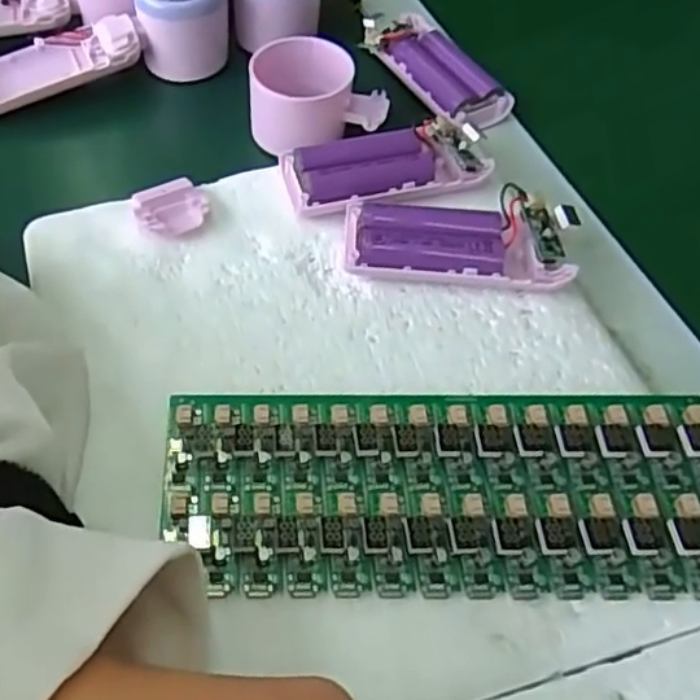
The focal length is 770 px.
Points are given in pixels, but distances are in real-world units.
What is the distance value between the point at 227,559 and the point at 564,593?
122 millimetres

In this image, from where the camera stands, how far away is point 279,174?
411mm

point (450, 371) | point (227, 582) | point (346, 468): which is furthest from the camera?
point (450, 371)

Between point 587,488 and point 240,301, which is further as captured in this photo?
point 240,301

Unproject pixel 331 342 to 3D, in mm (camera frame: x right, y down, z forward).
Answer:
(-10, -4, 350)

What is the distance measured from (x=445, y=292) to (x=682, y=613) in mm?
160

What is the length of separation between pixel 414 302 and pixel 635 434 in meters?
0.109

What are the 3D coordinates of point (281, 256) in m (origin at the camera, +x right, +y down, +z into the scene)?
(-0.035, -0.047, 0.377)

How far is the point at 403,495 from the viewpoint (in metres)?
0.308

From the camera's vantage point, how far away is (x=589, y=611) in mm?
295

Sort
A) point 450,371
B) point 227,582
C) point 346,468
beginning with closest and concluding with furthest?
point 227,582 → point 346,468 → point 450,371

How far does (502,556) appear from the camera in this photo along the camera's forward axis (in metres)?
0.294

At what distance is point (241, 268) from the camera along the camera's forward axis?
1.210ft

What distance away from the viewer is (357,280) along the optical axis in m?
0.372

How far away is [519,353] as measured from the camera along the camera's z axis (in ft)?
1.171

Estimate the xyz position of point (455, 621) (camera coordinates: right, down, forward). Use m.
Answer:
(0.035, 0.097, 0.288)

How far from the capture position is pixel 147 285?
0.359 m

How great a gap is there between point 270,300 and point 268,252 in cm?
3.0

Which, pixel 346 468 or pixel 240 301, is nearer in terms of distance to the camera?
pixel 346 468

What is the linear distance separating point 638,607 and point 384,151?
23.3 cm

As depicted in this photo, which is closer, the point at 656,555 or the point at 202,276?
the point at 656,555

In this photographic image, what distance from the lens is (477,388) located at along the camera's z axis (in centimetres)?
34.1

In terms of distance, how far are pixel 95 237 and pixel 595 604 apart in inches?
10.64
